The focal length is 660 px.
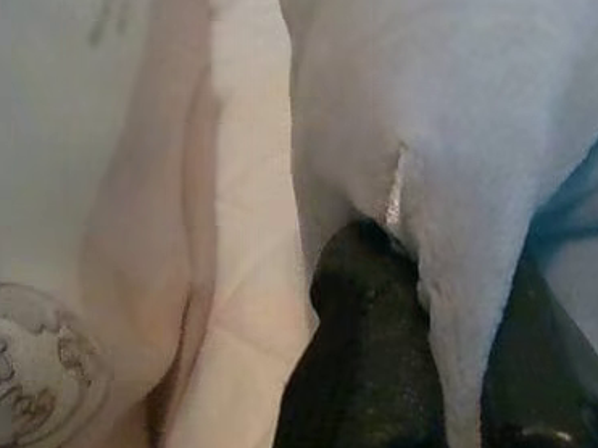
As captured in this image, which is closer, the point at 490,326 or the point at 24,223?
the point at 490,326

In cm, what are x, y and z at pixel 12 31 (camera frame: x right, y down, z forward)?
(-16.0, -10.8, 38.7)

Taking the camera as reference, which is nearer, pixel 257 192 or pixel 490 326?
pixel 490 326

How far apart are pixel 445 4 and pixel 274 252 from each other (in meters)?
0.371

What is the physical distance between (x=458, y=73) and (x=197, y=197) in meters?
0.448

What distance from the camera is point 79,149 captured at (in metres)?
0.406

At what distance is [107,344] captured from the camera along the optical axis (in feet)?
1.100

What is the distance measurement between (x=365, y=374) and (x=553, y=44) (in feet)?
0.157

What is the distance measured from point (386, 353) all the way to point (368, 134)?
27 millimetres

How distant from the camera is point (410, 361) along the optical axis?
0.203 feet

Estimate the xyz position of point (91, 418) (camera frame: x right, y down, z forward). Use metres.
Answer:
(-0.088, 0.083, 0.298)

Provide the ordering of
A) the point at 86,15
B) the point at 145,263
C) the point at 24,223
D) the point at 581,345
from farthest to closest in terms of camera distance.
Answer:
the point at 86,15 > the point at 145,263 > the point at 24,223 > the point at 581,345

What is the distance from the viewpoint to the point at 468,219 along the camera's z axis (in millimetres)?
65

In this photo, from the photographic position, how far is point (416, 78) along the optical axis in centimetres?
7.5

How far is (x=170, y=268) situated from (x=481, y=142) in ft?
1.254

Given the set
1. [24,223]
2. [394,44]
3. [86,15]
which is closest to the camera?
[394,44]

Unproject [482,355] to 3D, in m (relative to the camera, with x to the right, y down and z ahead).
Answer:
(0.018, 0.013, 0.063)

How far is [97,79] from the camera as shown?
1.566 feet

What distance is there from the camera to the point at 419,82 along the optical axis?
7.4cm

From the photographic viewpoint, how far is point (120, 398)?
0.325 metres

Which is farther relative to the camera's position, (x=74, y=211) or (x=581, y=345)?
(x=74, y=211)

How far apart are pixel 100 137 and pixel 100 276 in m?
0.116

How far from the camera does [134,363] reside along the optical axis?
350 mm
